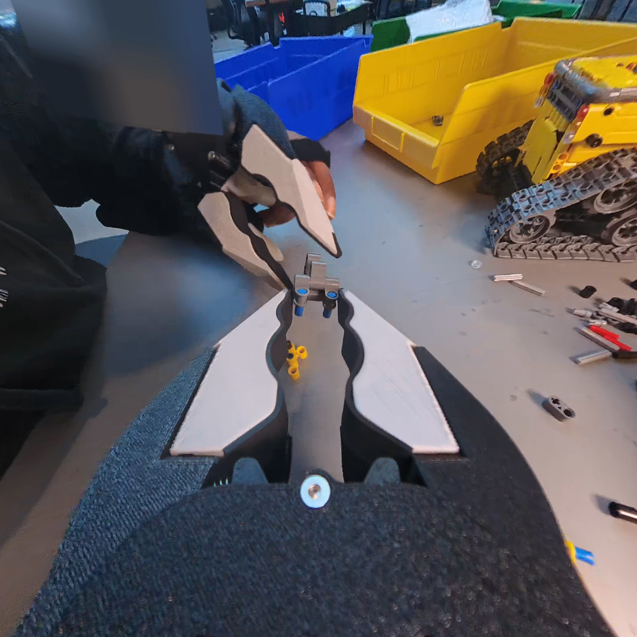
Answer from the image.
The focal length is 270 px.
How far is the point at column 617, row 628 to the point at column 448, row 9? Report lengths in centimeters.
81.6
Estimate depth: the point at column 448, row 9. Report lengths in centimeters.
49.9
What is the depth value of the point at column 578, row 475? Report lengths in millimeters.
149
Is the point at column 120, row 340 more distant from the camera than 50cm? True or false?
False
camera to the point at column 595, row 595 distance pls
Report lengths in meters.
0.122
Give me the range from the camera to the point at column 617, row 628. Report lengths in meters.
0.116
